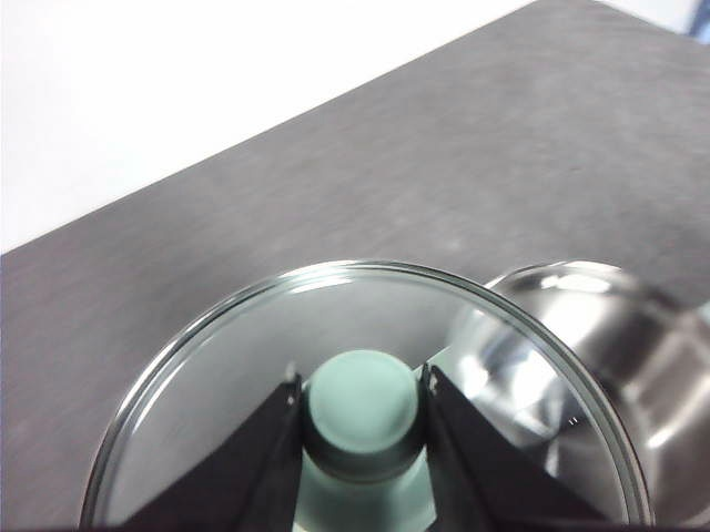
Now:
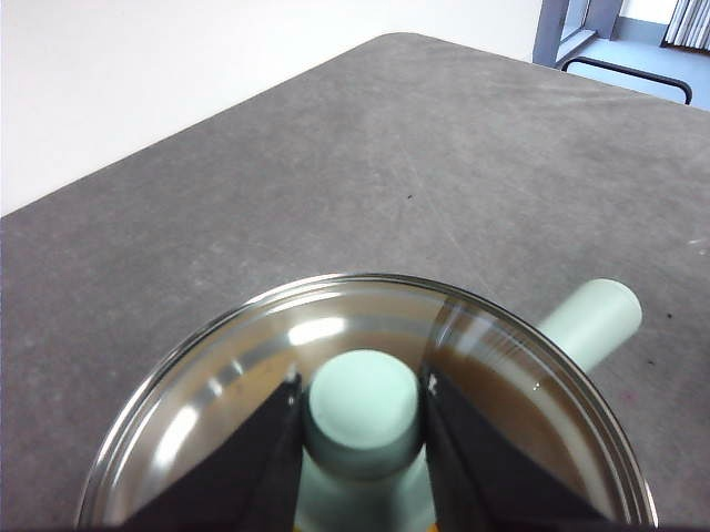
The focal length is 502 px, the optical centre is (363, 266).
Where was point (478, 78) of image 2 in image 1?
[647, 53]
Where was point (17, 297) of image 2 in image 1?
[262, 212]
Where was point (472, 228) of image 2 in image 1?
[630, 206]
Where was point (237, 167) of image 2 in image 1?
[421, 121]
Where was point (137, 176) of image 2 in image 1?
[337, 120]
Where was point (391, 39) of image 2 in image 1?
[559, 1]
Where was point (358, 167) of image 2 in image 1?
[528, 134]
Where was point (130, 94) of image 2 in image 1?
[341, 47]
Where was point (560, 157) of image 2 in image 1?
out of view
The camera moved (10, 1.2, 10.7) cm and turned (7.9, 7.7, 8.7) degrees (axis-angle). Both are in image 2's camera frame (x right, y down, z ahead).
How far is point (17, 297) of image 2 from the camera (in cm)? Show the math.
Same point in image 1: (262, 212)
Lens distortion: small
Corrected for the turn = (262, 212) rotated by (-7.9, -7.7, -8.7) degrees = (188, 302)
Parallax in x = 188 − 17 = 171 px
Pixels from centre = 188 − 363 = -175 px
Depth = (focal length × move right − pixels from centre × move ahead) ÷ parallax = (502 × 10 − (-175) × 10.7) ÷ 171 = (5020 − (-1872.5)) ÷ 171 = 6892.5 ÷ 171 = 40.3 cm
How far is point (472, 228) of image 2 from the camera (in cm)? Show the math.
Same point in image 1: (630, 206)
Lens distortion: small
Corrected for the turn = (630, 206) rotated by (-7.9, -7.7, -8.7) degrees = (540, 245)
Parallax in x = 540 − 472 = 68 px
Pixels from centre = 540 − 363 = 177 px
Depth = (focal length × move right − pixels from centre × move ahead) ÷ parallax = (502 × 10 − 177 × 10.7) ÷ 68 = (5020 − 1893.9) ÷ 68 = 3126.1 ÷ 68 = 46.0 cm
